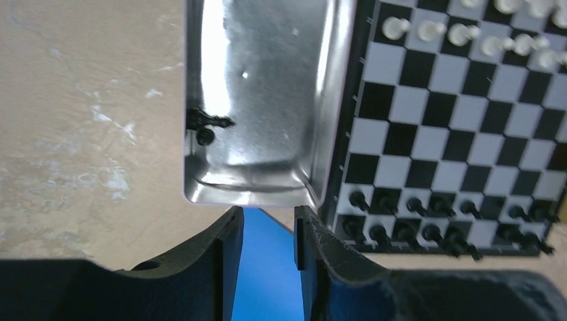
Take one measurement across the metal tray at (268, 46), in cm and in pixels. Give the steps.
Actual span ~ 13.5 cm
Edge pixels: (187, 100), (340, 103)
Apparent span = sqrt((340 - 187)**2 + (103 - 100)**2) = 153 px
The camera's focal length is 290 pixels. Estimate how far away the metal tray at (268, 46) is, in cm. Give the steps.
Distance = focal length * actual span / apparent span = 290 * 13.5 / 153 = 25.6 cm
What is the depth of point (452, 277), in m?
0.032
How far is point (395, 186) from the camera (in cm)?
28.4
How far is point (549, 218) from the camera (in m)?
0.325
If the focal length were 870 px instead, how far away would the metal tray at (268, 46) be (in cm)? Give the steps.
Distance = focal length * actual span / apparent span = 870 * 13.5 / 153 = 76.8 cm
